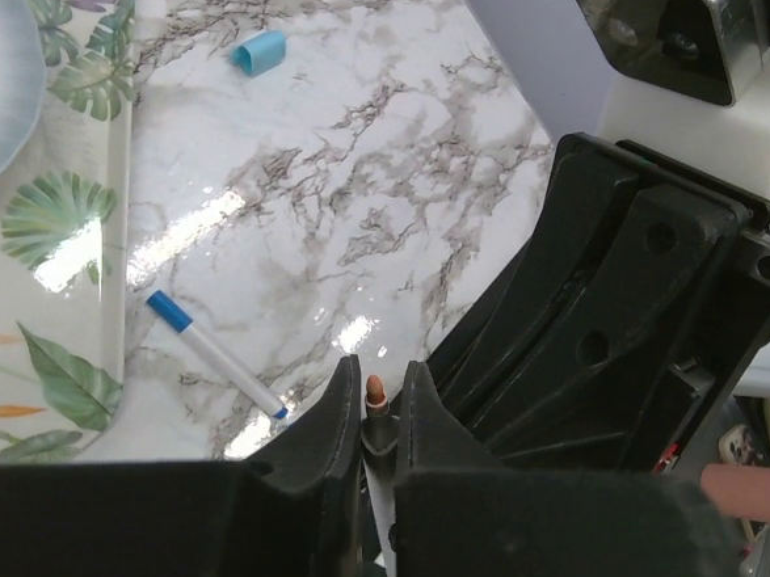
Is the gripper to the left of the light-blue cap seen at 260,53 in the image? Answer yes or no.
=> no
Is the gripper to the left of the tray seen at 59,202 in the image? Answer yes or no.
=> no
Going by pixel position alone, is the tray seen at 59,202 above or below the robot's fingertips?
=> above
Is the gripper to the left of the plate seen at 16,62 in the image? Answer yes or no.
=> no
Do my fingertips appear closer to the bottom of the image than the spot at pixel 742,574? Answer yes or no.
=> no
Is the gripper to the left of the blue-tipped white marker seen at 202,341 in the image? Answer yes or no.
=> no
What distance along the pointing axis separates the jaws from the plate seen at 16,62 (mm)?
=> 202 mm
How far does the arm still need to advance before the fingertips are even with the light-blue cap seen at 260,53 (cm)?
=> 32.3 cm
